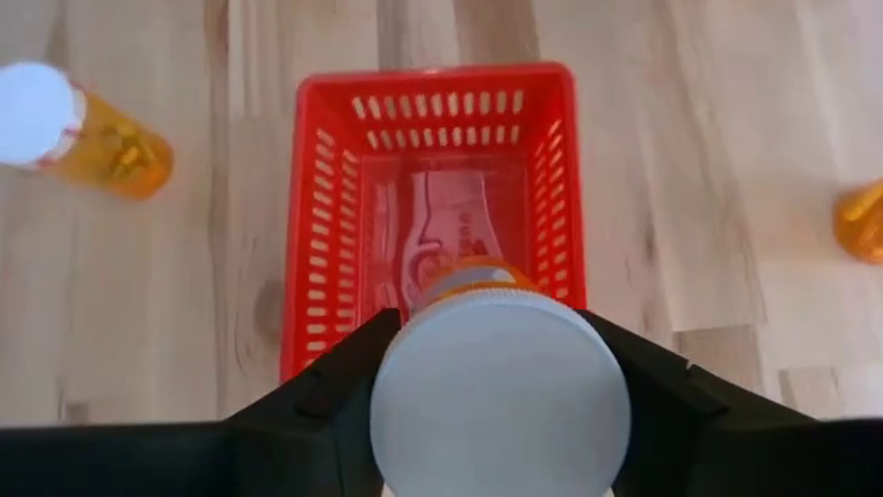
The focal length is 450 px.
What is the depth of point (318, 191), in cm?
18.9
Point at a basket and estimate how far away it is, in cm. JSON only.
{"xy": [436, 159], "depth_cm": 23.0}
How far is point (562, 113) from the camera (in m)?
0.17
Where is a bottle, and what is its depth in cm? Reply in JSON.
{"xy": [69, 137], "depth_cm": 18.6}
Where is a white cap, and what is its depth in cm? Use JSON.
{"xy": [501, 409], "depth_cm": 7.2}
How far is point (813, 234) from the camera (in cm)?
21.4
